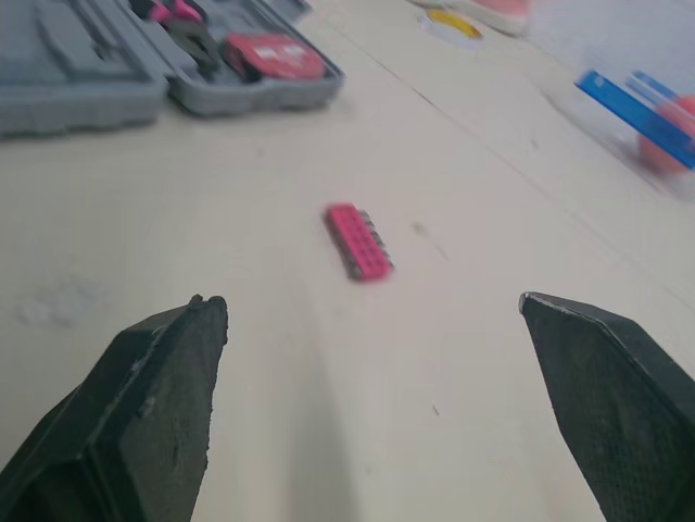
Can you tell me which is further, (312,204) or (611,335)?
(312,204)

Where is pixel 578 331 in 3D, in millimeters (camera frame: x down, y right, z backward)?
(13, 42, -78)

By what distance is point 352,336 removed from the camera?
0.588 ft

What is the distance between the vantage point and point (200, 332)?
0.269 feet

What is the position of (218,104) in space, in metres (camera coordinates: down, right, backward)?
(-0.089, -0.075, -0.242)

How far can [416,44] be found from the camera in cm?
47.5

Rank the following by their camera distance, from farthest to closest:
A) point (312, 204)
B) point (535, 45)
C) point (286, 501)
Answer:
point (535, 45) > point (312, 204) > point (286, 501)

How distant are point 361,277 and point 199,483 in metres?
0.130

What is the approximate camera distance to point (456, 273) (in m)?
0.230

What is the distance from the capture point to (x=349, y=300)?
193 millimetres

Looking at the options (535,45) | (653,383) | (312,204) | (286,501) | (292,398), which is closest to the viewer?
(653,383)

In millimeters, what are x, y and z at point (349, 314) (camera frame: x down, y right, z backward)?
(23, 0, -187)

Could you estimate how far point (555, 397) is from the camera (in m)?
0.087

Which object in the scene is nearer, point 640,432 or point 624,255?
point 640,432

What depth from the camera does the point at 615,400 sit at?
0.220 feet

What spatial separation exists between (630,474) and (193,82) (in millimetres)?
251

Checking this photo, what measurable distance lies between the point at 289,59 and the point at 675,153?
386 mm

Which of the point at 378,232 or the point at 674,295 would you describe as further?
the point at 674,295

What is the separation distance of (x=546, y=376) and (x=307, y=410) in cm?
8.7

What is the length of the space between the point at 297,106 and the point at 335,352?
0.180 m

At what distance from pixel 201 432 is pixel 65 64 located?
22.4 centimetres

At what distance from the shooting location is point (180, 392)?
7.0cm

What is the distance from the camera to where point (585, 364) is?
7.5 centimetres
